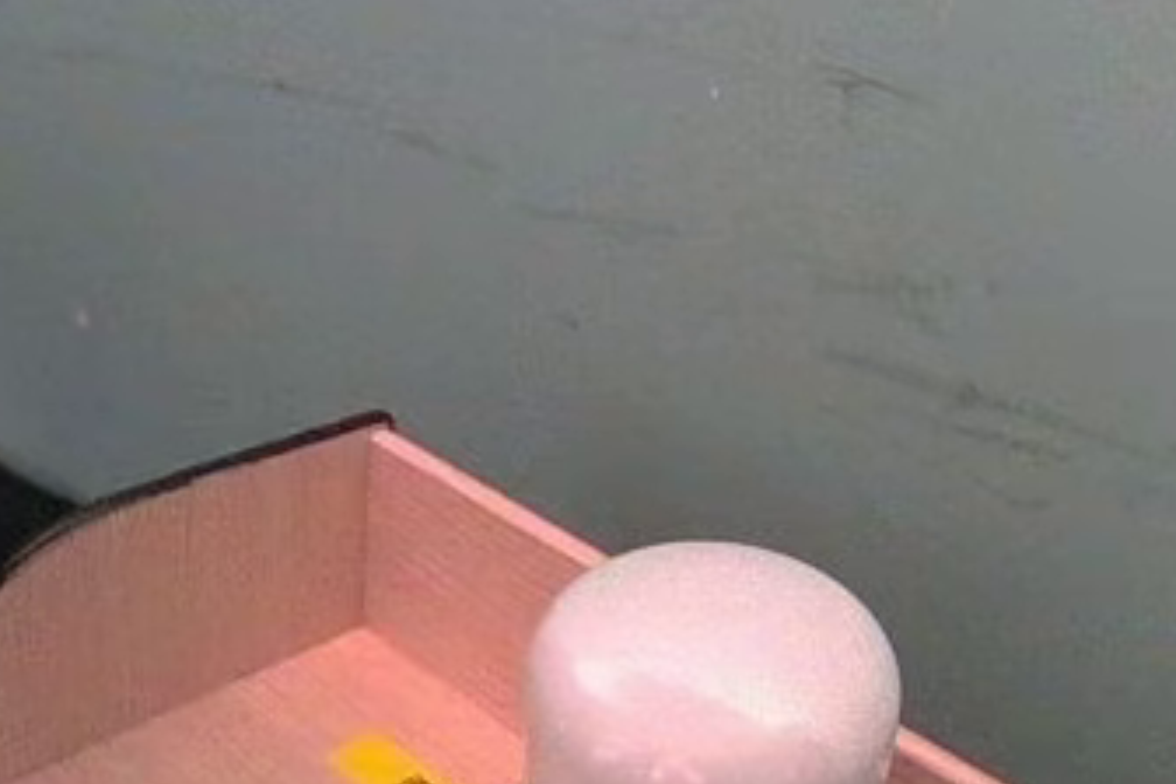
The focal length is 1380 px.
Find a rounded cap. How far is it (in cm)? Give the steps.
Pixel: (708, 684)
Edges: (530, 745), (887, 760)
Span in the image = √((887 − 530)² + (760 − 745)²) = 357 px
Physical span ≈ 3.1 cm
Distance = focal length × physical span ÷ span in the image = 1380 × 3.1 ÷ 357 = 12.0 cm
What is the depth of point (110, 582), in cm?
27.5
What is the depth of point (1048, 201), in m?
0.278
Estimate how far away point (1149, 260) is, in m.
0.271
